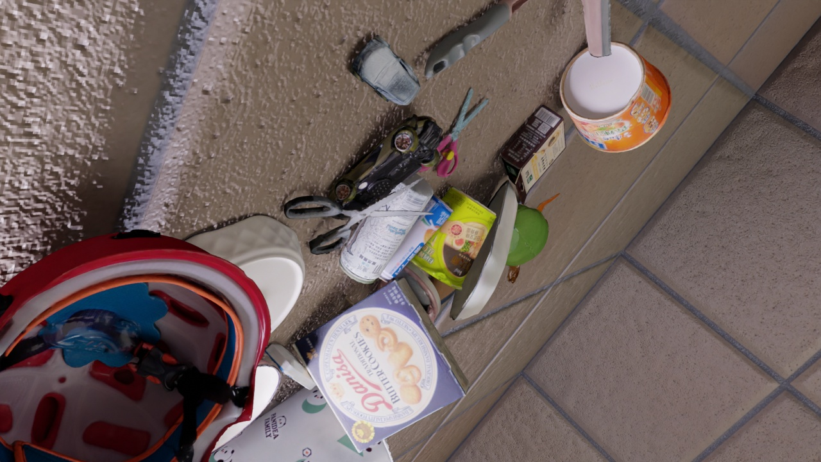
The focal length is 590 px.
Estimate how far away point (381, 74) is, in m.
0.537
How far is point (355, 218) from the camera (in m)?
0.644
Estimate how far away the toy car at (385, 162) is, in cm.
65.1
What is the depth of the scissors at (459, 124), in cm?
74.4
